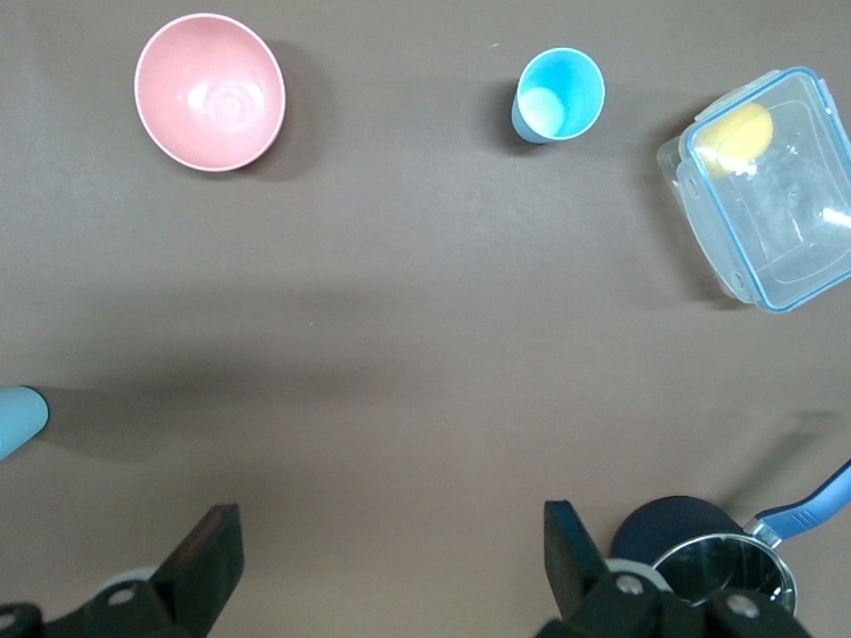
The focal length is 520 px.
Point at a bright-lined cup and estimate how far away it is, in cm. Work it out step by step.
Pixel: (560, 99)
Opposite edges: (558, 48), (558, 140)
Span in pixels = 140 - 48 = 92 px
Physical span: about 8.8 cm
Distance from the camera = focal length * physical span / span in pixels = 520 * 8.8 / 92 = 49.7 cm
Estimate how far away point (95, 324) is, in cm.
54.4
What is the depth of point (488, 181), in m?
0.530
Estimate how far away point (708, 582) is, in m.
0.583
